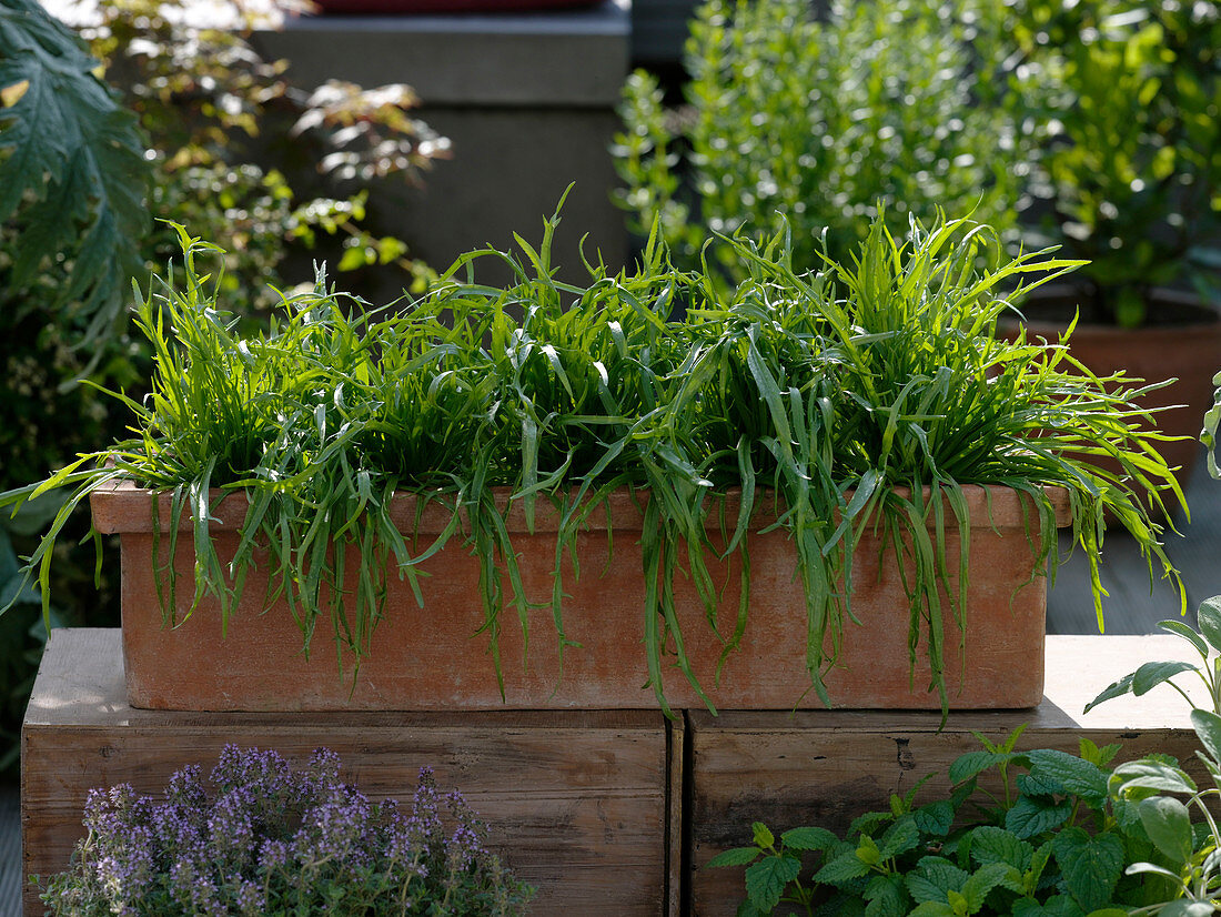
The serrated green leaf at x=1070, y=773 is bigger or the rim of terracotta planter is bigger? Answer in a sentence.

Comparing the serrated green leaf at x=1070, y=773 and the rim of terracotta planter, the one that measures more along its longest axis is the rim of terracotta planter.

Before I go further, how long is the terracotta planter box at x=591, y=616? No need to be exact. Answer in a sentence.

At its longest, the terracotta planter box at x=591, y=616 measures roughly 57 cm.

I'd like the distance from the camera to the serrated green leaf at x=1070, y=773. No need to be exact. Answer in a sentence.

The serrated green leaf at x=1070, y=773 is at a depth of 105 cm.

